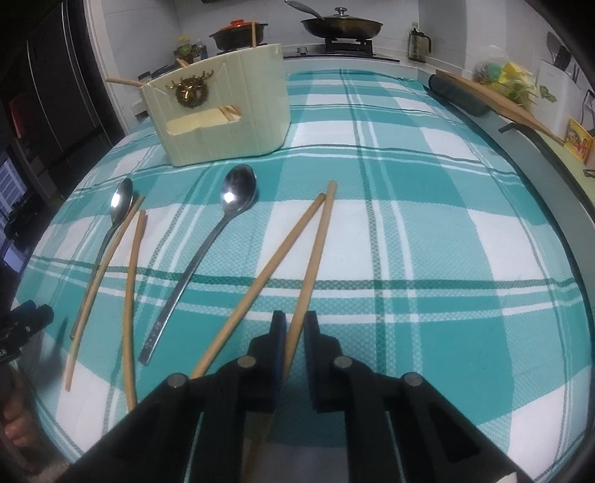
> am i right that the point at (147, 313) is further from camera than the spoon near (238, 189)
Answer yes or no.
no
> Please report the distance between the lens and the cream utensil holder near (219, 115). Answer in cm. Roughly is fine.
20 centimeters
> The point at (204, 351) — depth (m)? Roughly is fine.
0.12 meters
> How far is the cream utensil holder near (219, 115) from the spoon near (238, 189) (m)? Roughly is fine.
0.10 meters
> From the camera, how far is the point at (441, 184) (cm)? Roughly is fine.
18 centimeters
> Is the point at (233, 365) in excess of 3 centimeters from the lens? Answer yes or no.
yes
